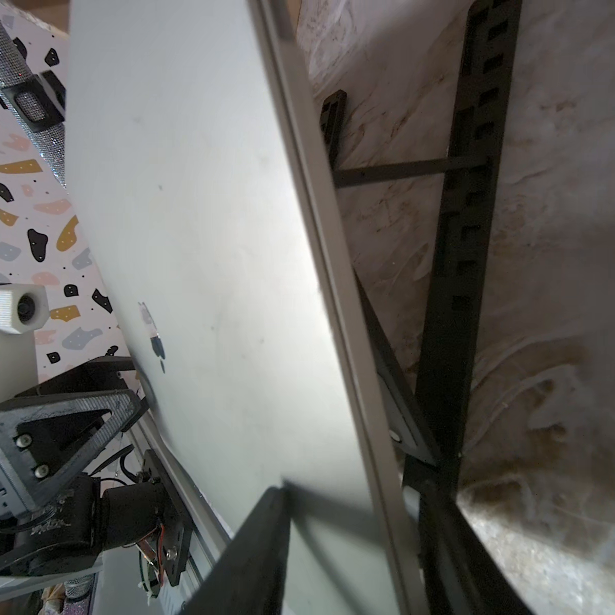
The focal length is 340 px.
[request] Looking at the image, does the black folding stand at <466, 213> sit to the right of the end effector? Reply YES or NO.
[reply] YES
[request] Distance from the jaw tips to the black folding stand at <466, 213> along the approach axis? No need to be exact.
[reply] 12cm
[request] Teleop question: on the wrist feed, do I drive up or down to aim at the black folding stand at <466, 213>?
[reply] up
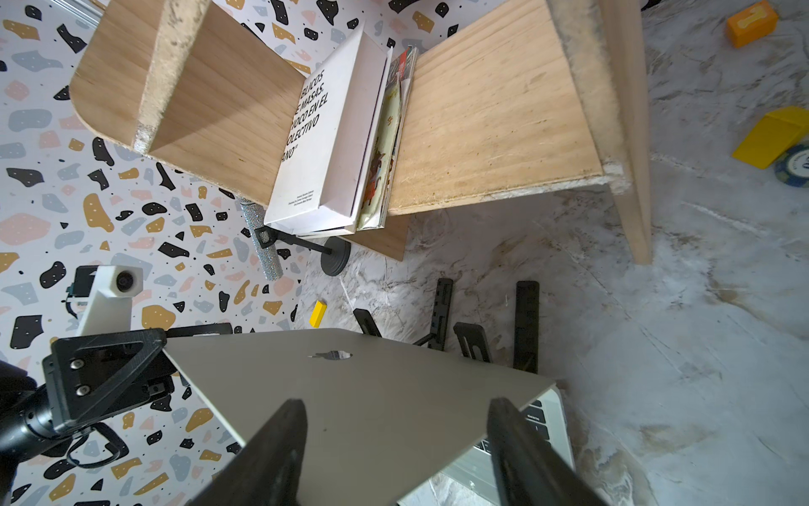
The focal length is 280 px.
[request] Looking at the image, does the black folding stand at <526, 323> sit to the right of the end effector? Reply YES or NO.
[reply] YES
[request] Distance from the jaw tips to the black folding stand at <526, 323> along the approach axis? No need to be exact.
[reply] 24cm
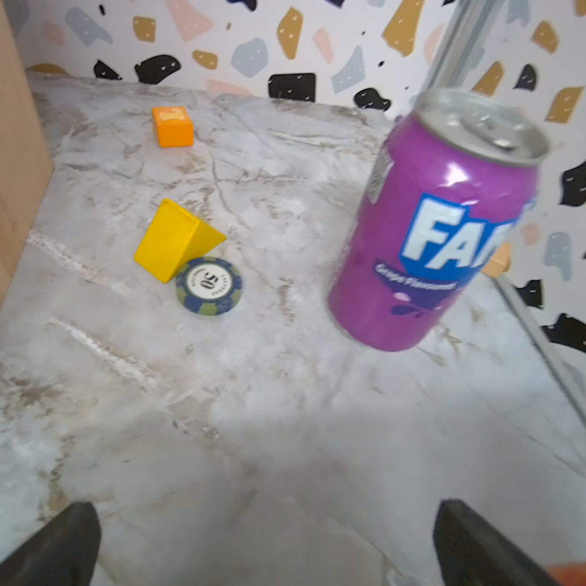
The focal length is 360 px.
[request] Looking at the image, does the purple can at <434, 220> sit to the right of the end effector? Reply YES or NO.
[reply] YES
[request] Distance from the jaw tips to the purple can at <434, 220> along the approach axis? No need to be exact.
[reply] 8cm
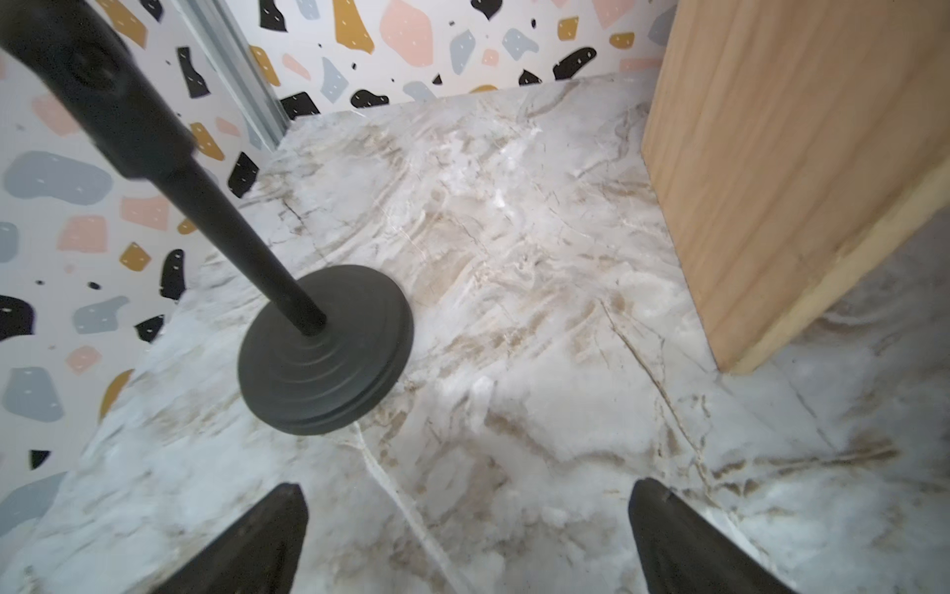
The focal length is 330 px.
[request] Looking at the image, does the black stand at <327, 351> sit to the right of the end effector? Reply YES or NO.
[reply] NO
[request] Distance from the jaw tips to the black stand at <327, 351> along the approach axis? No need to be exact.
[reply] 11cm
